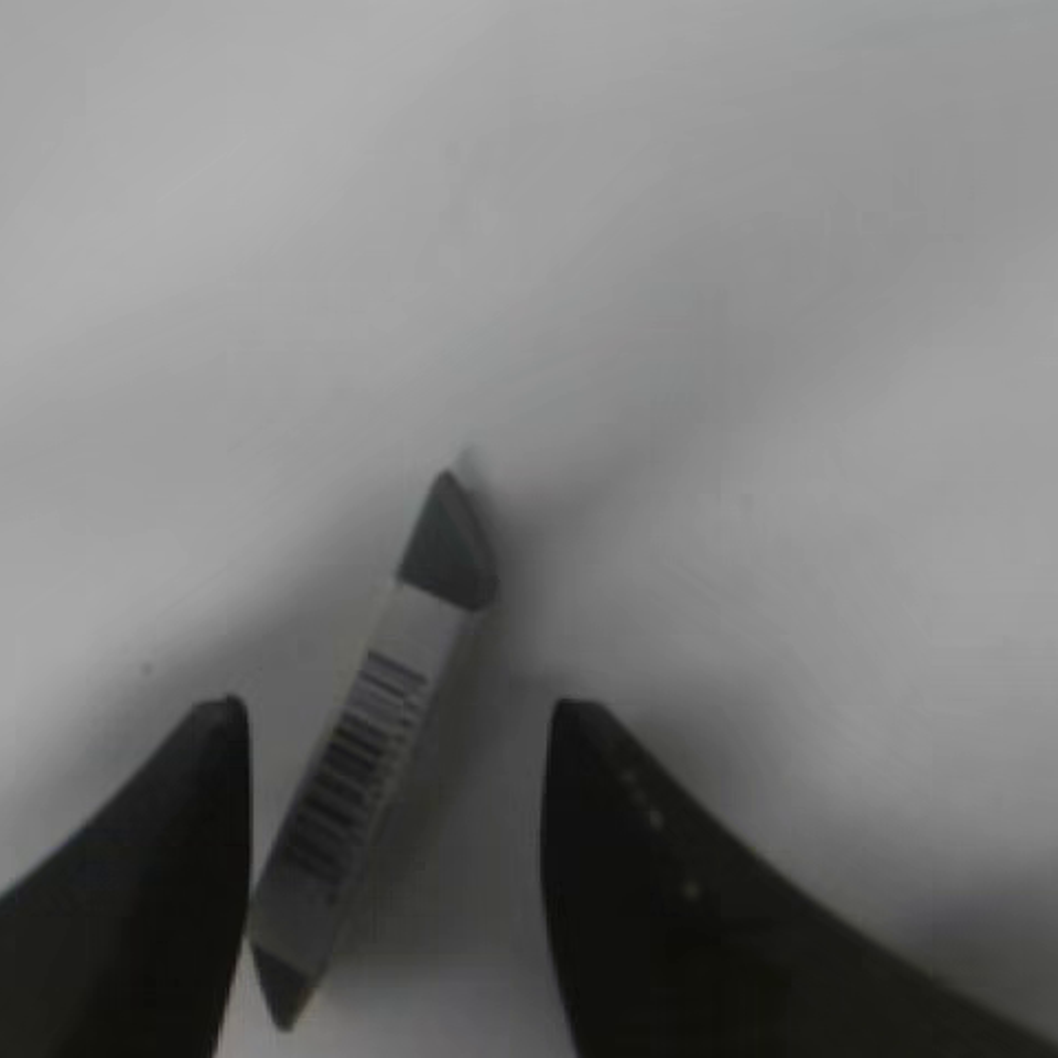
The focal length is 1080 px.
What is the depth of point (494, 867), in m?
0.130
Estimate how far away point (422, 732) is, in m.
0.124
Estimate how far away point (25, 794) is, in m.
0.145
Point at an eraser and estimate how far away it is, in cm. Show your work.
Position in the image: (373, 761)
Edges: (262, 993), (478, 505)
Apparent size = sqrt((478 - 262)^2 + (993 - 505)^2) = 534 px
Physical size: about 6.2 cm
Depth = focal length * physical size / apparent size = 1080 * 6.2 / 534 = 12.5 cm
